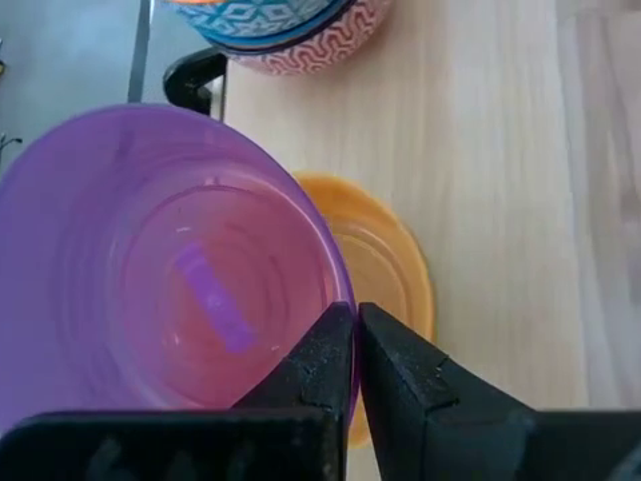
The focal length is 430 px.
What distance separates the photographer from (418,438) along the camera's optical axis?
6.1 cm

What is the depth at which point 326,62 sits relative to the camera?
0.22m

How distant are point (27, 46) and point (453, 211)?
2.51 metres

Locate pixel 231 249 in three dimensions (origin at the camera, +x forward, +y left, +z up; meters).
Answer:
(0.135, 0.028, -0.003)

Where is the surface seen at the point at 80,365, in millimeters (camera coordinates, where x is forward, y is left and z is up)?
(143, 81, -42)

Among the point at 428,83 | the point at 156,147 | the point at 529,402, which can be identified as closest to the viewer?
the point at 156,147

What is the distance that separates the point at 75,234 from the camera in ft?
0.46

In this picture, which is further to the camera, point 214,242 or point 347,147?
point 347,147

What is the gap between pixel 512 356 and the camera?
190 millimetres

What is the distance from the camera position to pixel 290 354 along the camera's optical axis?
2.98 inches

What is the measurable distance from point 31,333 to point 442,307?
0.545 feet

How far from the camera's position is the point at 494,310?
0.644ft

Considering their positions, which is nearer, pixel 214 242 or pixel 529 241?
pixel 214 242

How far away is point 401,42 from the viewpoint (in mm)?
239

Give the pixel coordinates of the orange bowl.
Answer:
[398,267]

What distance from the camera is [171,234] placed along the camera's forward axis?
13.9 cm

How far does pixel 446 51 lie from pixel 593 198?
10.9cm

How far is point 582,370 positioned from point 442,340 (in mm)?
57

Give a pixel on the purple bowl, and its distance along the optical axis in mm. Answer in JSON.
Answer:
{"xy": [151, 261], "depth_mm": 142}
